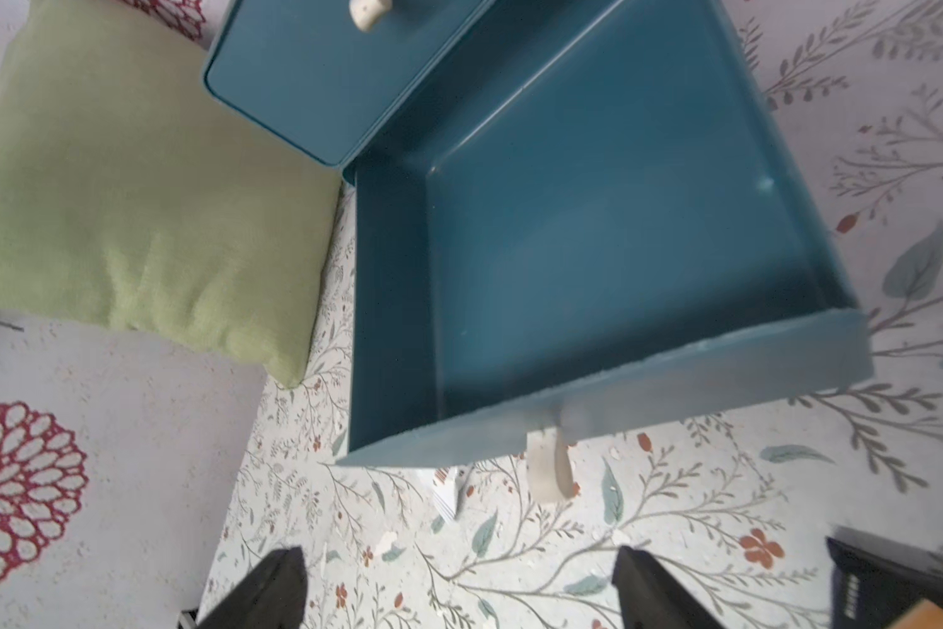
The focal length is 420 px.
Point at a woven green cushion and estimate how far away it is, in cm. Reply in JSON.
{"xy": [124, 210], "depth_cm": 47.0}
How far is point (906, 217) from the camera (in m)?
0.176
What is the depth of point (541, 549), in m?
0.250
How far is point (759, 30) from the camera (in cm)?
24.9
